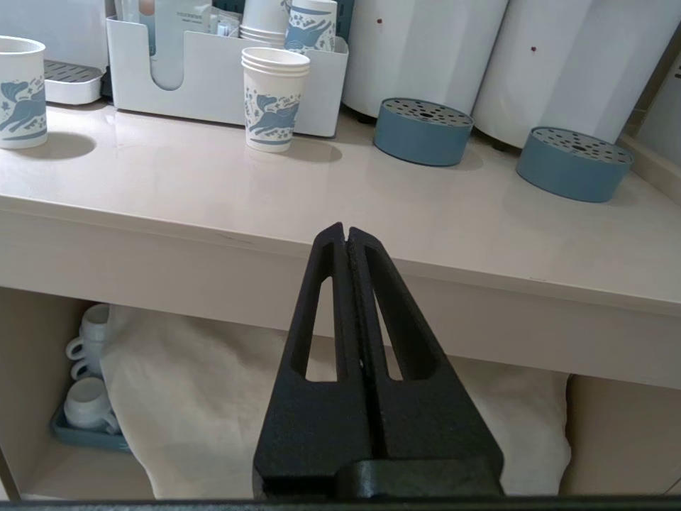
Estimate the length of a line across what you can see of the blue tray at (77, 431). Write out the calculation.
Physical size ≈ 11.5 cm
Edges: (51, 418), (119, 452)
Apparent size = √((119 - 51)² + (452 - 418)²) = 76 px
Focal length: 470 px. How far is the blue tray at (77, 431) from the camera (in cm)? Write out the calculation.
Depth = focal length × physical size / apparent size = 470 × 11.5 / 76 = 71.1 cm
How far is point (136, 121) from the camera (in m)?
0.552
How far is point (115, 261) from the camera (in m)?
0.403
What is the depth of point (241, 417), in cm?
66.8
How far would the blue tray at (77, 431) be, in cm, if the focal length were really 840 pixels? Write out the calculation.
Depth = focal length × physical size / apparent size = 840 × 11.5 / 76 = 127.1 cm
